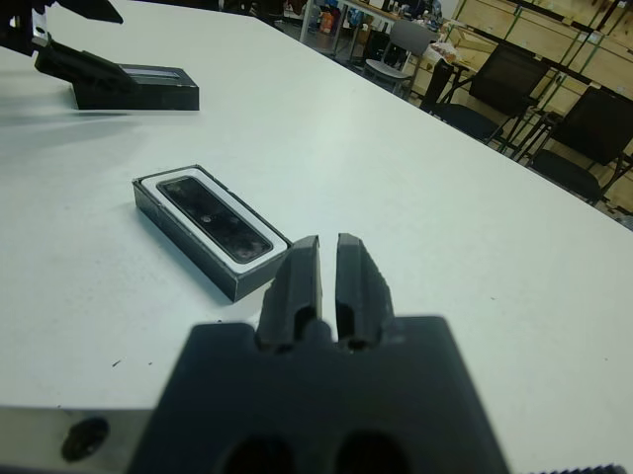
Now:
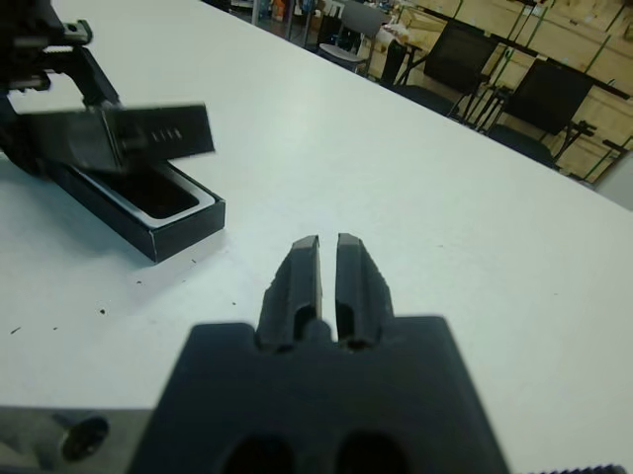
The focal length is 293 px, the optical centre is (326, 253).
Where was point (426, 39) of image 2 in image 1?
[474, 60]
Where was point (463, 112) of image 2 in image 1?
[507, 134]
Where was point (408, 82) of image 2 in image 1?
[453, 101]
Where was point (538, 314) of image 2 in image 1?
[590, 381]
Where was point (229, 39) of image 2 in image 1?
[289, 63]
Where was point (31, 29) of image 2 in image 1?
moved
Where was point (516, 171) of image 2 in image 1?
[569, 215]
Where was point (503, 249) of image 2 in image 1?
[556, 305]
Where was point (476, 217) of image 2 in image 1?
[528, 267]
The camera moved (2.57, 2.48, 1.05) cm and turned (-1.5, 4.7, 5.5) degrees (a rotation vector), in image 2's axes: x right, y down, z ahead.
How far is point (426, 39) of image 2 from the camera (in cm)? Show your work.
Match in image 1: (474, 60)
Lens distortion: small
Corrected for the turn = (474, 60) rotated by (1.5, -4.7, -5.5) degrees = (428, 44)
Shift in y = 44 - 39 = 5 px, too small to triangulate
Estimated depth ≈ 254.5 cm
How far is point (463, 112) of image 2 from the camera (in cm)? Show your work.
Match in image 1: (507, 134)
Lens distortion: small
Corrected for the turn = (507, 134) rotated by (1.5, -4.7, -5.5) degrees = (465, 115)
Shift in y = 115 - 112 = 3 px, too small to triangulate
Estimated depth ≈ 233.3 cm
